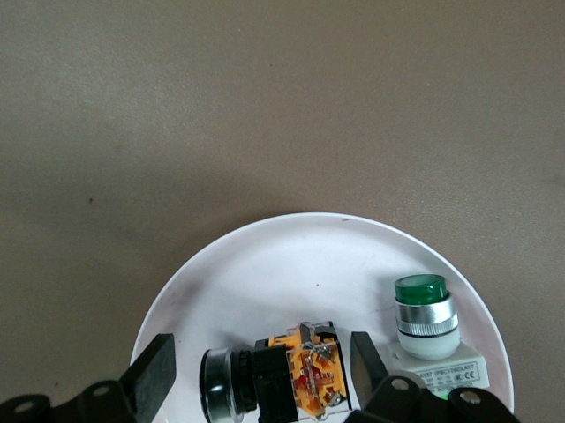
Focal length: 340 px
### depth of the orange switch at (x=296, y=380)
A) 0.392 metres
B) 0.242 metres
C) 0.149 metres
C) 0.149 metres

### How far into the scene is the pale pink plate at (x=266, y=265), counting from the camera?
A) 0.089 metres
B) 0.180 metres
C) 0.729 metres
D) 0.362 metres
B) 0.180 metres

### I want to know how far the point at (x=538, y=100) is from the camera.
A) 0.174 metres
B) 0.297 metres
A) 0.174 metres

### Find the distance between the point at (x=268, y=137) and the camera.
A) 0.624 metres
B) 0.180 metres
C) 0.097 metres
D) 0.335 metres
B) 0.180 metres

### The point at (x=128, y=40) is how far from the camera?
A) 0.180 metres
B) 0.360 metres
A) 0.180 metres

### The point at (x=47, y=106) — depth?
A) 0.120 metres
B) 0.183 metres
B) 0.183 metres

